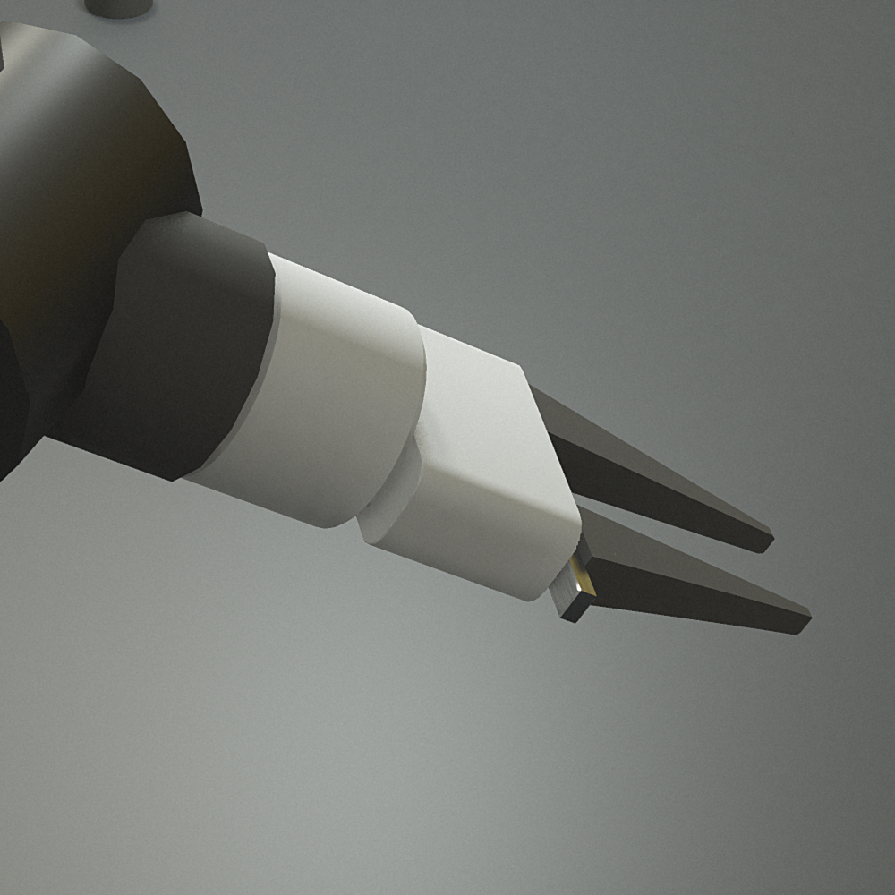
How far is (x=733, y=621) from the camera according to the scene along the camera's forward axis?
818mm

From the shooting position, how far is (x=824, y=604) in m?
0.994

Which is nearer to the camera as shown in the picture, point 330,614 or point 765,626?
point 765,626

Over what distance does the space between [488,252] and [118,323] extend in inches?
18.47

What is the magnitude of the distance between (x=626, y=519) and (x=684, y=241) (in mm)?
188

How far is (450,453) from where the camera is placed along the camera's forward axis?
29.87 inches

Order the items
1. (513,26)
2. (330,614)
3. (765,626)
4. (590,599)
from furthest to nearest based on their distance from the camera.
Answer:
(513,26)
(330,614)
(765,626)
(590,599)

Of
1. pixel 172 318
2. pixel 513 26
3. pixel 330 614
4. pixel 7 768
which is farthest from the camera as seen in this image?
pixel 513 26

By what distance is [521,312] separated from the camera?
3.716ft

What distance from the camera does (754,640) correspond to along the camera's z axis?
3.206 feet

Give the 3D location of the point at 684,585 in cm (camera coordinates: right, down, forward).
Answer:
(6.4, 3.7, 79.8)

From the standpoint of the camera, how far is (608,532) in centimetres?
79.1

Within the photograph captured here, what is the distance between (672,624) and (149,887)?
20.9 cm

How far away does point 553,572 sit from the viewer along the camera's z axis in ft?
2.533

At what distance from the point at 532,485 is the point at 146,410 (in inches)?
4.29

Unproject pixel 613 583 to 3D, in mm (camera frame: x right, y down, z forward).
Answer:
(44, 36, 785)

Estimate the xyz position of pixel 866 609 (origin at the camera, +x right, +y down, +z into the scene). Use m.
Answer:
(0.141, 0.054, 0.992)

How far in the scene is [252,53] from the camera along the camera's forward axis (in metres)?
1.293

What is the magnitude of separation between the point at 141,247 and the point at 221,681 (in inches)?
10.38

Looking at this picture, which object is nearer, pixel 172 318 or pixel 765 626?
pixel 172 318

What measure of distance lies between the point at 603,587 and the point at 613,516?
0.246m

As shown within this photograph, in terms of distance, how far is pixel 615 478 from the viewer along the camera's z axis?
833 millimetres
